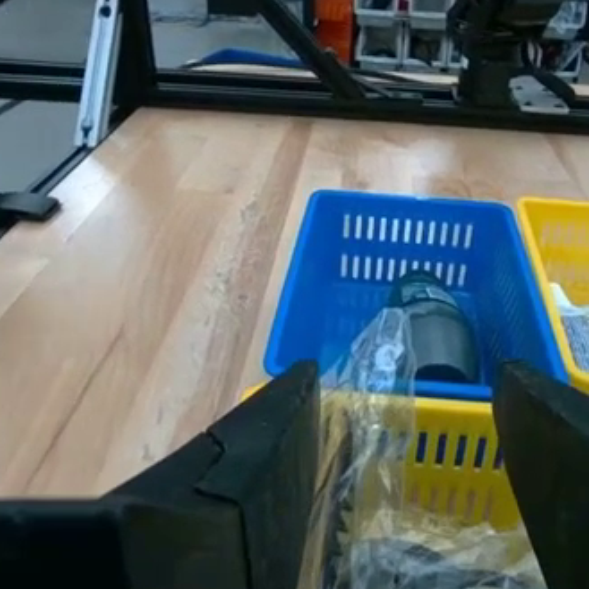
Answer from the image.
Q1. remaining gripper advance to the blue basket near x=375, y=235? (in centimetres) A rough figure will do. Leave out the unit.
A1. 23

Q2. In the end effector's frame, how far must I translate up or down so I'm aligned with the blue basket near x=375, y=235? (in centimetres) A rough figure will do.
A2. down 4

